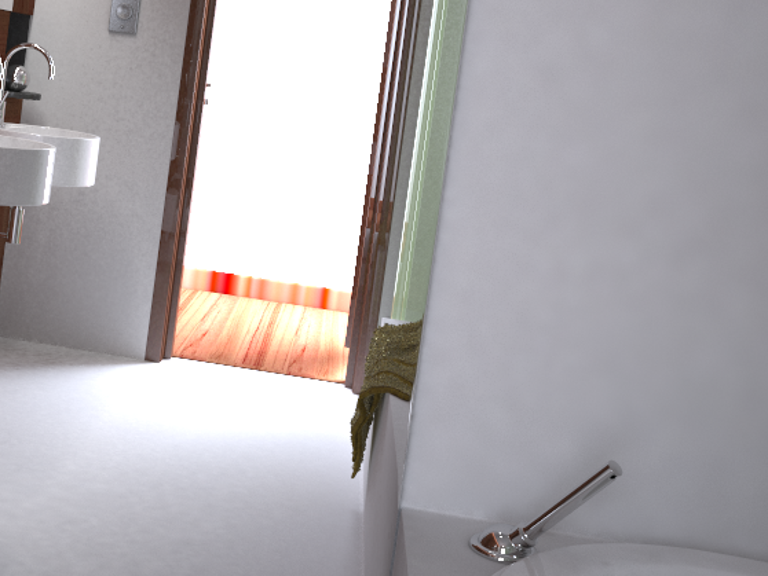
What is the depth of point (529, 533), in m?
1.90
